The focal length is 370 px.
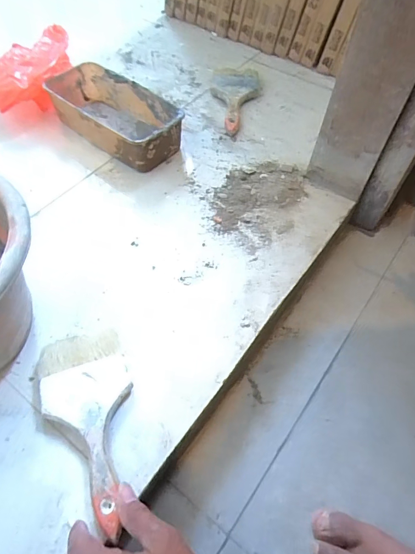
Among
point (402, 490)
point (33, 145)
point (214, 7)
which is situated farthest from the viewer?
point (214, 7)

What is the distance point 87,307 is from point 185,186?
0.259m

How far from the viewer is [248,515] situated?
1.317 ft

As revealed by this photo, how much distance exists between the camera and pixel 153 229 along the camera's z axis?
0.552 meters

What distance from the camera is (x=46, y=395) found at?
1.292 feet

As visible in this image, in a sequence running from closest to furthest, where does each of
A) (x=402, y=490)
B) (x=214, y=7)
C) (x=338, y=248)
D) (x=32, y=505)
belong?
(x=32, y=505)
(x=402, y=490)
(x=338, y=248)
(x=214, y=7)

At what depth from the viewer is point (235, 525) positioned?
0.397 meters

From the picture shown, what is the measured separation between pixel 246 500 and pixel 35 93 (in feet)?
2.399

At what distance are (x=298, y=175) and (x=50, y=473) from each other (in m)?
0.547

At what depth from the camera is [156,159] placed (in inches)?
24.19

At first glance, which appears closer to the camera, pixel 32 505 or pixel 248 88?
pixel 32 505

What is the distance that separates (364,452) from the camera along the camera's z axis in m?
0.441

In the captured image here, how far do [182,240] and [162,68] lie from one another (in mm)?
491

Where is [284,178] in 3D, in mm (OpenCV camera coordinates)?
(128, -165, 613)

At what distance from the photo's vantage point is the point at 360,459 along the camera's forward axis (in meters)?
0.437

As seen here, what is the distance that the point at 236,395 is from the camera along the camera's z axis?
0.473 m

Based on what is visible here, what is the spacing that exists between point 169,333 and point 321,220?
0.298 meters

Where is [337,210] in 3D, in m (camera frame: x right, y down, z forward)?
(0.207, -0.105, 0.580)

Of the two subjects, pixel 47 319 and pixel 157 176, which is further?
pixel 157 176

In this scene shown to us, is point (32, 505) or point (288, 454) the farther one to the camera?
point (288, 454)

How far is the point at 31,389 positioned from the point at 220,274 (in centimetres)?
27.1

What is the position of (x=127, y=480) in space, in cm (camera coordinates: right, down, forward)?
(-8.1, 20.5, 37.0)

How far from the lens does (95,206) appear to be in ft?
1.897
